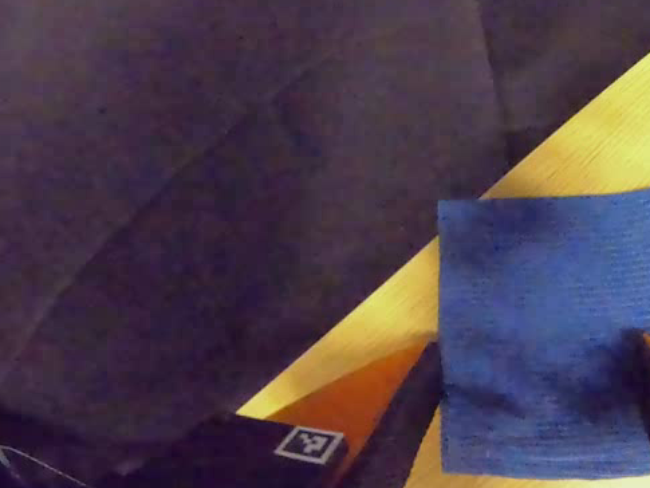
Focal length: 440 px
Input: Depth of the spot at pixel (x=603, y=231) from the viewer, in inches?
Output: 5.5
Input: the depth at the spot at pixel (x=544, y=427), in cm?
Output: 12.0
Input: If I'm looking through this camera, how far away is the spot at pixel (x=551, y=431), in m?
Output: 0.118
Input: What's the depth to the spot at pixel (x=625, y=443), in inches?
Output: 4.0
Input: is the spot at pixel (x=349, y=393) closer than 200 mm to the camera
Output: yes
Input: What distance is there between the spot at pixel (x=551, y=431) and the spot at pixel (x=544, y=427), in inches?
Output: 0.1
